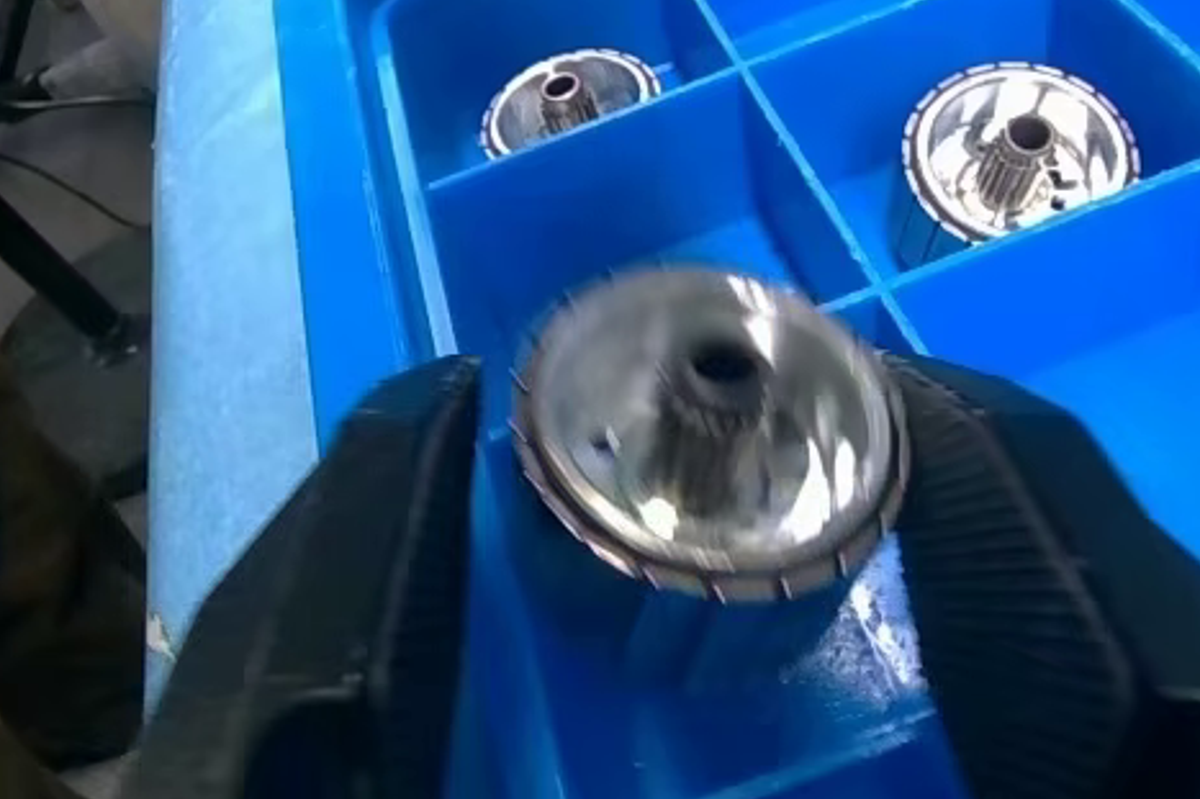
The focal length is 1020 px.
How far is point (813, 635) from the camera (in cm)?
10.1
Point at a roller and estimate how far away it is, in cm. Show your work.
Location: (710, 435)
Endpoints: (586, 637), (795, 295)
Span in pixels = √((795 - 586)² + (637 - 295)²) = 401 px
Real span ≈ 3.8 cm
Depth = focal length × real span / span in pixels = 1020 × 3.8 / 401 = 9.7 cm
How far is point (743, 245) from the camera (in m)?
0.171
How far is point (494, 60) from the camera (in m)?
0.197
